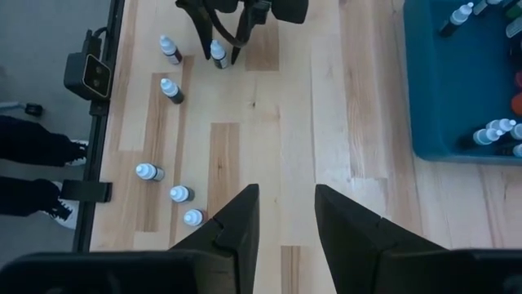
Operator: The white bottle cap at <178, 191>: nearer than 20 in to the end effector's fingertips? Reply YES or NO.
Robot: YES
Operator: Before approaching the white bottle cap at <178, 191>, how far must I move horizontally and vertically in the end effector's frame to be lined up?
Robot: 4.1 in to the left / 3.6 in down
